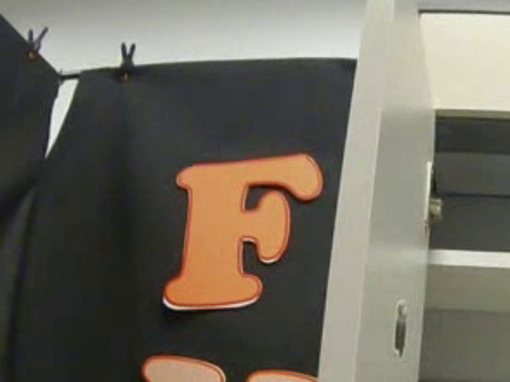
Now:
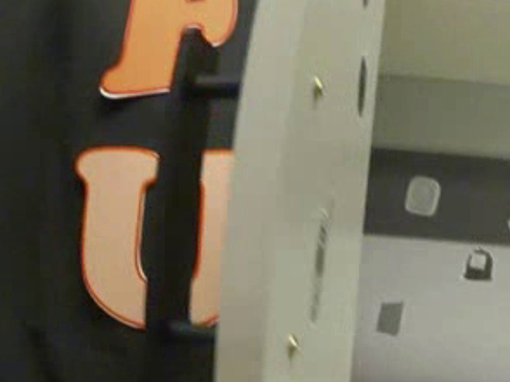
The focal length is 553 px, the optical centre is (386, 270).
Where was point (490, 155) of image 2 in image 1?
out of view
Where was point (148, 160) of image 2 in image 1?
[210, 373]
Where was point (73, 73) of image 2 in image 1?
[136, 271]
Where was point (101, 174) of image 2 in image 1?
[166, 380]
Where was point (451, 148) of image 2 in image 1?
[494, 380]
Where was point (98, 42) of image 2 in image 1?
[159, 238]
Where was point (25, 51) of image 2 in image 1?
[88, 242]
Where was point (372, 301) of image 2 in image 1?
out of view
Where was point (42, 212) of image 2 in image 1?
out of view
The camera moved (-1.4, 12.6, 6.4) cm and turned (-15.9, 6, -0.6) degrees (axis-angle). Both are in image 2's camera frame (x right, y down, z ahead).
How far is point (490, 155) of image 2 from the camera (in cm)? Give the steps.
Match in image 1: out of view, so can't triangulate
Depth ≈ 65.7 cm
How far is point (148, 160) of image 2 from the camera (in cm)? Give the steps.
Match in image 1: (210, 373)
Lens distortion: too large to triangulate
Depth ≈ 77.9 cm
